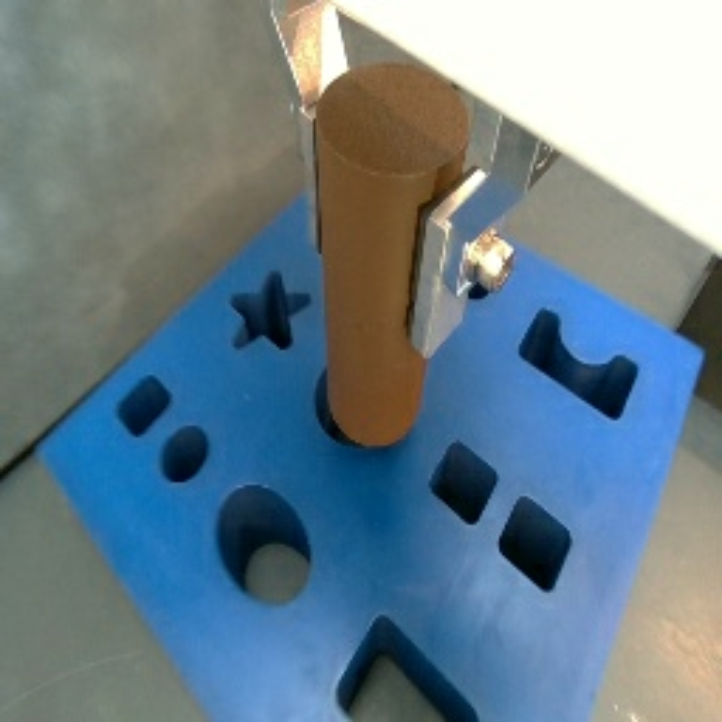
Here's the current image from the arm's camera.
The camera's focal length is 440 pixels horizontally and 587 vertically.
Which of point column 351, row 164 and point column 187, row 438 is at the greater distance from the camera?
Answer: point column 187, row 438
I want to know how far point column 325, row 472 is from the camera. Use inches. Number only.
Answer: 7.5
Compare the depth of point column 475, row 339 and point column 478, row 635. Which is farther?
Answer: point column 475, row 339
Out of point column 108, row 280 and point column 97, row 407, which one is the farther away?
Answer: point column 108, row 280
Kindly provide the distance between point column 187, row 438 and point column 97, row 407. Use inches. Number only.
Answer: 1.9
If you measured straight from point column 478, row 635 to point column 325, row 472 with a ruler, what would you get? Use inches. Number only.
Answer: 3.0
